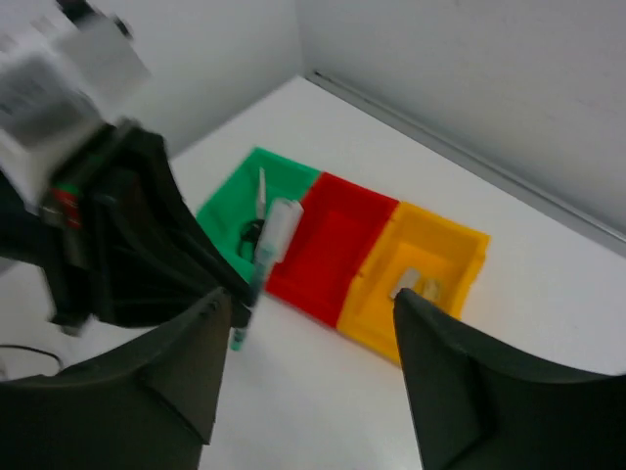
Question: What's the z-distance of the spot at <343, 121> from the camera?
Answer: 0.717 metres.

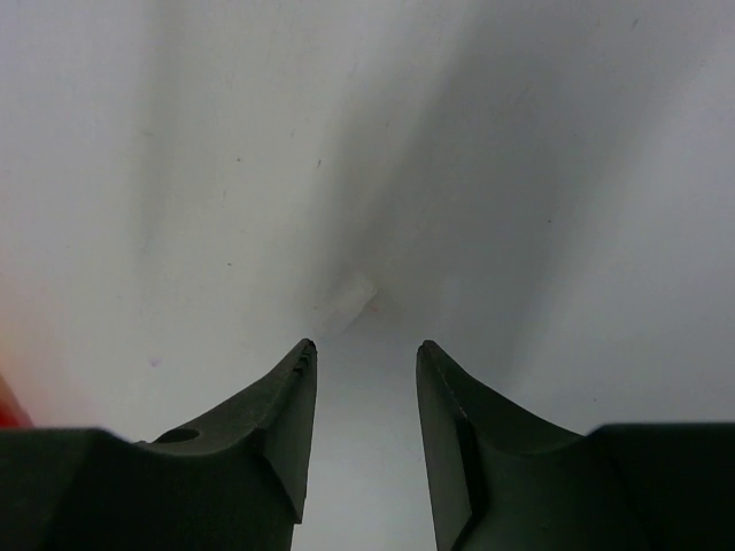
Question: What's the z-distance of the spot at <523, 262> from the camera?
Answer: 0.147 metres.

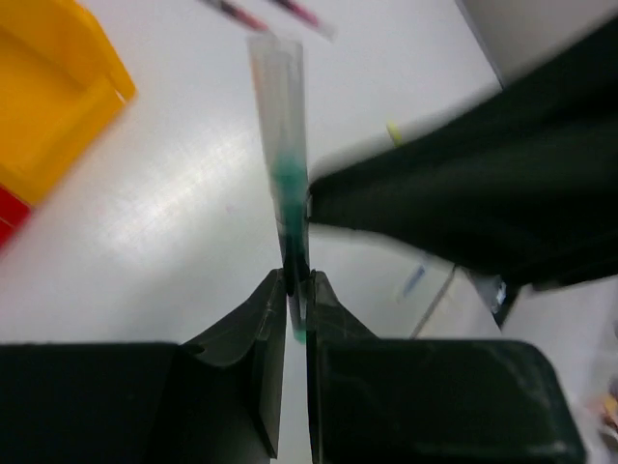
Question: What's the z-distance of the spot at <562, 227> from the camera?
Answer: 0.107 metres.

